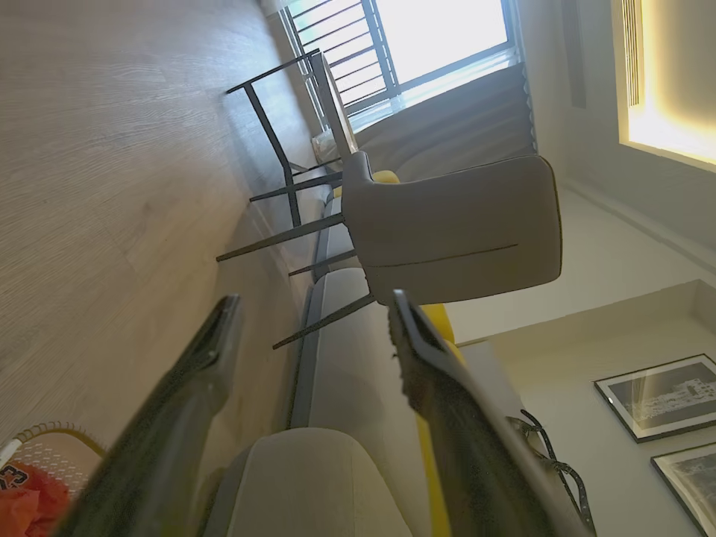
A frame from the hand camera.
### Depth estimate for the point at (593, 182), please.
Approx. 384.2cm.

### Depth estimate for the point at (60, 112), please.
Approx. 66.8cm.

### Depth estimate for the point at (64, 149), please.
Approx. 65.2cm.

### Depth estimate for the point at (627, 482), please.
Approx. 200.0cm.

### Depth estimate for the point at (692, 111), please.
Approx. 257.4cm.

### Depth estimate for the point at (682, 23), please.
Approx. 239.5cm.

